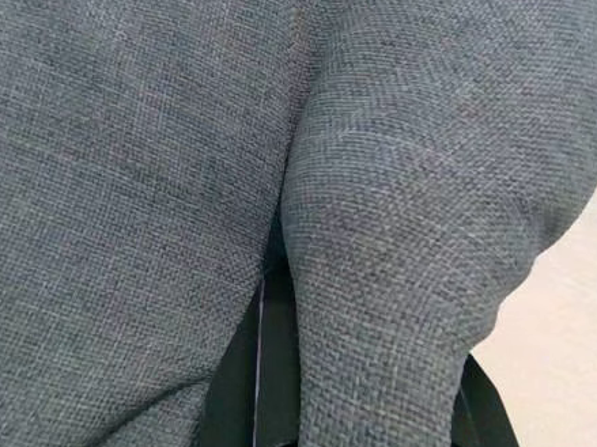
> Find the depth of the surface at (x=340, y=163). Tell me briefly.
78 mm.
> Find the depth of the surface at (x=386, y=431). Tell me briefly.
60 mm.
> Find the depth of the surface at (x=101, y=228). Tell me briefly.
86 mm.
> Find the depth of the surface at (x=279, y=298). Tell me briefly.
82 mm.
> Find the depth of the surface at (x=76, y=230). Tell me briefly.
84 mm.
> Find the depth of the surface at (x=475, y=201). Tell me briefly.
73 mm.
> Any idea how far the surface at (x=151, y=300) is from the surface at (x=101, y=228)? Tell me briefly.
It's about 14 mm.
